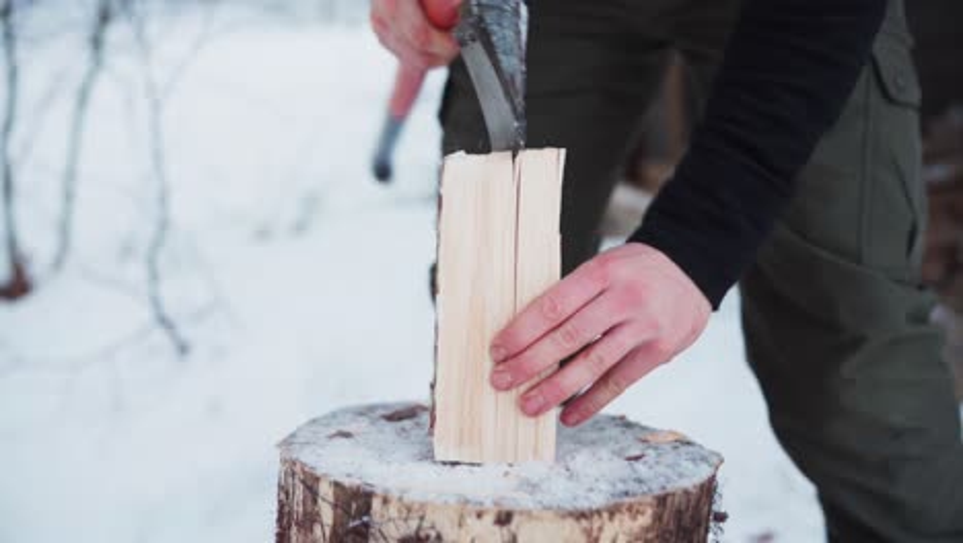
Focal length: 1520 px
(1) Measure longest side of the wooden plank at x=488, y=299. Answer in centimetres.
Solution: Around 24.0 cm
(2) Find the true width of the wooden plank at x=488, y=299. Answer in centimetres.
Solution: Around 8.1 cm
